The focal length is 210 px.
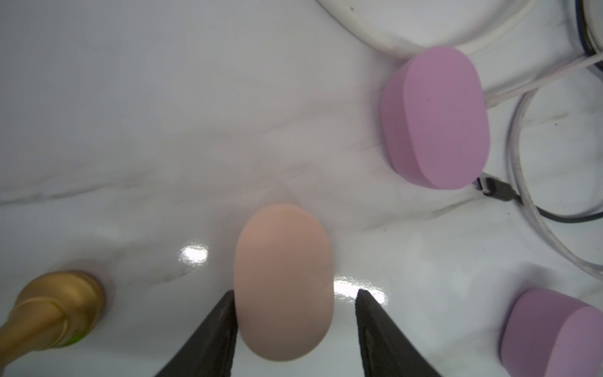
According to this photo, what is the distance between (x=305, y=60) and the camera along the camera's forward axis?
99mm

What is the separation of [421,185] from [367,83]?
53 mm

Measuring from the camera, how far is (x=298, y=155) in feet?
0.334

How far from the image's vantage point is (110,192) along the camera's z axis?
0.296ft

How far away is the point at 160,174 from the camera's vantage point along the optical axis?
0.093 meters

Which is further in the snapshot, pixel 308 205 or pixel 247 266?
pixel 308 205

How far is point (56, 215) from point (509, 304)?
0.243m

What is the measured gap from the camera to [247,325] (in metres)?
0.080

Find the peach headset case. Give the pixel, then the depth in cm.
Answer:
[284,286], 8.3 cm

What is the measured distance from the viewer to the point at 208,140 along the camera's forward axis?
95 mm

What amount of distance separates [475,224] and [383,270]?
61 millimetres

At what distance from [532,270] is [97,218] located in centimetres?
24.0

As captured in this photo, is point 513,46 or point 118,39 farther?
point 513,46

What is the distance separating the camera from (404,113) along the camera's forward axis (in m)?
0.087

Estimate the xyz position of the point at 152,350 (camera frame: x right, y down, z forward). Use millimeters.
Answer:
(-68, 73, 99)

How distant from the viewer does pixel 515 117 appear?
122 mm

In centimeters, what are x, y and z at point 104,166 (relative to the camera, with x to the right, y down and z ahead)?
(-8.2, -0.7, 8.9)
